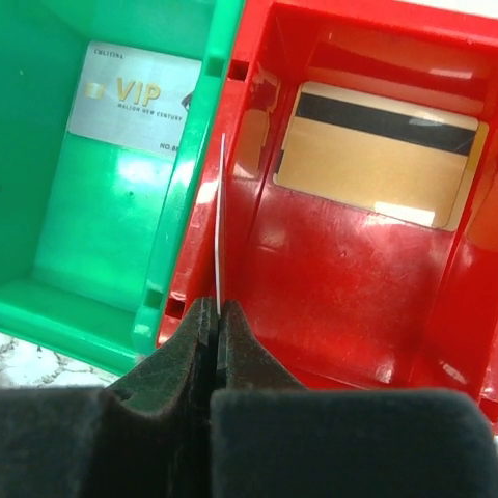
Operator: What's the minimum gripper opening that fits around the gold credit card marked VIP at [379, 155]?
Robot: 5.5 centimetres
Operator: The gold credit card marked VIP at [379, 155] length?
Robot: 9.2 centimetres
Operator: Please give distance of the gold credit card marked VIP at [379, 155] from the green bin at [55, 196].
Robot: 18.1 centimetres
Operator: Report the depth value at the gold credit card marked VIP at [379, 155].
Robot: 22.4 centimetres
